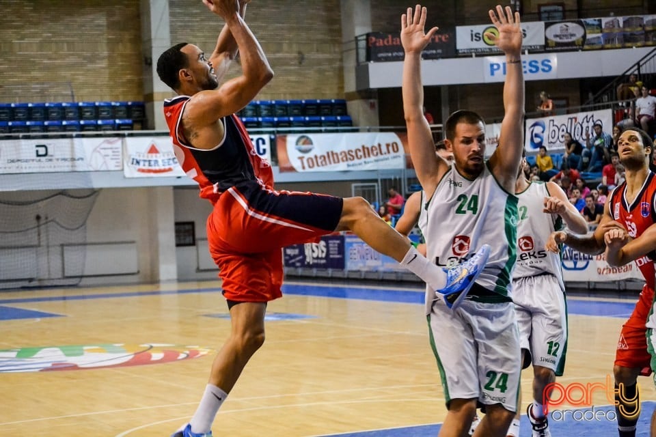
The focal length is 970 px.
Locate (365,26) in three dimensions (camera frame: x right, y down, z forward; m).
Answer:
(1.18, -6.01, 30.34)

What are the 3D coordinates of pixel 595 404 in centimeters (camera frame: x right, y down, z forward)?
(216, 150, 784)

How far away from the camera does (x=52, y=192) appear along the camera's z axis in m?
27.6

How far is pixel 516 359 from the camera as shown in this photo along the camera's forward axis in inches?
194

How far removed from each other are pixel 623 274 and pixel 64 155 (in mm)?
14923

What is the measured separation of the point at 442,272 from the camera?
16.3 feet

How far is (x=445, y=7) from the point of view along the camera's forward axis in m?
31.9

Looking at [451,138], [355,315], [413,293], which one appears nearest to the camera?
[451,138]

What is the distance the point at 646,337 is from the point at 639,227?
0.67m

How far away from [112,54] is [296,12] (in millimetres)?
6068

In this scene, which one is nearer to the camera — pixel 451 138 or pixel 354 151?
pixel 451 138

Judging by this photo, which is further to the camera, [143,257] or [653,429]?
[143,257]

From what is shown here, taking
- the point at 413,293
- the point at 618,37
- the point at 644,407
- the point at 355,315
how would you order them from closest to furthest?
1. the point at 644,407
2. the point at 355,315
3. the point at 413,293
4. the point at 618,37

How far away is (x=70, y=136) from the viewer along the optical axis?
26.2 meters

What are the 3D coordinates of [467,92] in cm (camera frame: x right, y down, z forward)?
(436, -393, 3031)

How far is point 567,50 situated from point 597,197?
33.4ft

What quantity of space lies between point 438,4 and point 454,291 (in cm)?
2818

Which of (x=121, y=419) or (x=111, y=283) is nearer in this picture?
(x=121, y=419)

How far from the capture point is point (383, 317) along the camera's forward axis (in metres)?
15.5

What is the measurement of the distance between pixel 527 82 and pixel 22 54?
1508cm

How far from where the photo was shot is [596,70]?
1075 inches

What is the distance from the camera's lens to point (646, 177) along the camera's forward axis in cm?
582

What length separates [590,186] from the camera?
20859 millimetres
